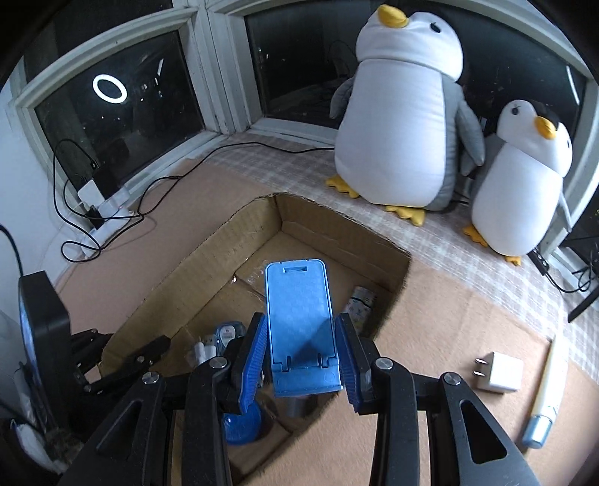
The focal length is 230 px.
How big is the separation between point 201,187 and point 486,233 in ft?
1.498

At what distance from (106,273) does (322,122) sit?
507 millimetres

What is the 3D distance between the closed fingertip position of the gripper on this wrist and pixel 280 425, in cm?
10.7

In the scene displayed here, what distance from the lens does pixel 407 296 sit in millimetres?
221

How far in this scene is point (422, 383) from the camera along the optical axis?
0.220 feet

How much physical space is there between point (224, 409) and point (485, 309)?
10.65 inches

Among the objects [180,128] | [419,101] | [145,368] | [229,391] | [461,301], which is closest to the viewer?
[229,391]

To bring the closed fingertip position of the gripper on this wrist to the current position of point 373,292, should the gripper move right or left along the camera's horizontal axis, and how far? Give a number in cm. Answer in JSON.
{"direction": "right", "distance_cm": 6.7}

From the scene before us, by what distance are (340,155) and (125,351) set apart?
35.1 centimetres

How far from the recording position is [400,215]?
286 mm

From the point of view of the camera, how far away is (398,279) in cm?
19.8

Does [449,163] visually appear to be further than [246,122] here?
No

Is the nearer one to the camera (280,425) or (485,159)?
(280,425)

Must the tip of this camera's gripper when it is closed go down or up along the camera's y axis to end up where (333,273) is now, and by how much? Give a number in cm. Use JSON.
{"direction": "up", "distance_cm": 2.2}

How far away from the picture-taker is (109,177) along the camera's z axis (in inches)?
12.10

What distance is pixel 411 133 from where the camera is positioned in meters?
0.203

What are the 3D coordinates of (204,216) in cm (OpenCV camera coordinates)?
(-14.6, -6.6, 32.7)

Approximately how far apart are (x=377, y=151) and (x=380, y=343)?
0.681 ft

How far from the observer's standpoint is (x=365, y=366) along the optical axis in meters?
0.074

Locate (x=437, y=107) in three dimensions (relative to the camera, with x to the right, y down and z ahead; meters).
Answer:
(0.145, -0.162, 0.173)

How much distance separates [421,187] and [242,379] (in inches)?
10.63

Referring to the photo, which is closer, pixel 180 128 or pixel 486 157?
pixel 486 157

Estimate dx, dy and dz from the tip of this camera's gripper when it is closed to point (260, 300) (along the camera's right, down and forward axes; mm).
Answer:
(-43, 5, 102)

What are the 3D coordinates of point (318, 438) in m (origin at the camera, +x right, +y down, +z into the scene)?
(0.015, 0.151, 0.151)

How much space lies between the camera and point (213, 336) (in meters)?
0.199

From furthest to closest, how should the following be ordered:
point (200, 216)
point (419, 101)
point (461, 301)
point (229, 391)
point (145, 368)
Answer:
point (200, 216), point (461, 301), point (419, 101), point (145, 368), point (229, 391)

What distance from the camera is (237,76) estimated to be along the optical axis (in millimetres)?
392
